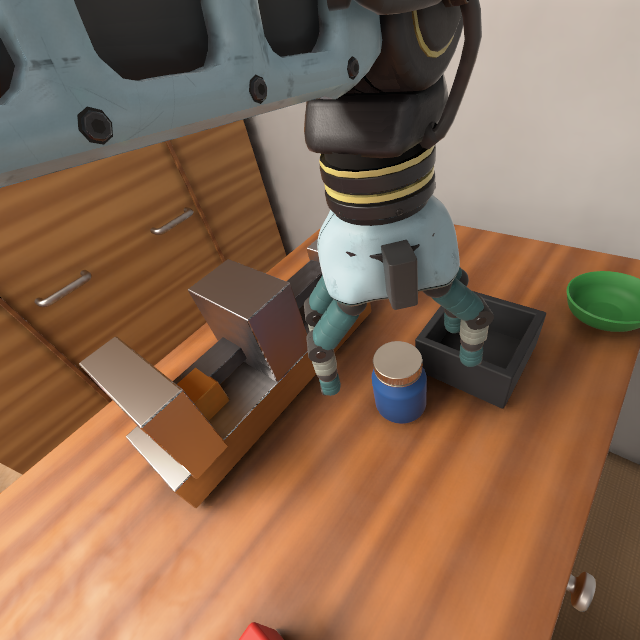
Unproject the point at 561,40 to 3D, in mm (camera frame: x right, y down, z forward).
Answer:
(353, -408, 524)

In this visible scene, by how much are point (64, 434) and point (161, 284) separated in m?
0.443

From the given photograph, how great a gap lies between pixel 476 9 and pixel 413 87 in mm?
29

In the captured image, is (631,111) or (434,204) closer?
(434,204)

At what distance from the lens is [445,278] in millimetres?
207

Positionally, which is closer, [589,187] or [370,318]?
[370,318]

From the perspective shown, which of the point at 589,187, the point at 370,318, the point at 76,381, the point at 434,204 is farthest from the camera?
the point at 76,381

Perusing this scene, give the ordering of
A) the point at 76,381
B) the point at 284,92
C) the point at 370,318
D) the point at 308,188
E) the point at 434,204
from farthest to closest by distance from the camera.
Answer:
the point at 308,188 → the point at 76,381 → the point at 370,318 → the point at 434,204 → the point at 284,92

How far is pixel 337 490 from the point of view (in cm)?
35.4

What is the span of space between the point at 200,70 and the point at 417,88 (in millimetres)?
96

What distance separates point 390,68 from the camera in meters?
0.130

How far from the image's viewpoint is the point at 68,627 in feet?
1.041

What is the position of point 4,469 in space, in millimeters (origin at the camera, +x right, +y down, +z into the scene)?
(-1184, 561, 1347)

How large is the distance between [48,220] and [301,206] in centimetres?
65.9

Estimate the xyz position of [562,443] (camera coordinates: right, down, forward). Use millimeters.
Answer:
(232, 118, 343)

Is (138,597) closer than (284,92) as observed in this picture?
No

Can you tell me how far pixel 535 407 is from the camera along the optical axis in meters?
0.373

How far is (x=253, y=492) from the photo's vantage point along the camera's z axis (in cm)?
36.9

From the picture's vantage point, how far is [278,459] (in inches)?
15.32

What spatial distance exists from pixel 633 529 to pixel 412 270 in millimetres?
1106

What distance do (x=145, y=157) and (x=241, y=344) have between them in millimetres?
676

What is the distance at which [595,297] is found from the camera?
1.463 ft

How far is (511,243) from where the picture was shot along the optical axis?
566 mm
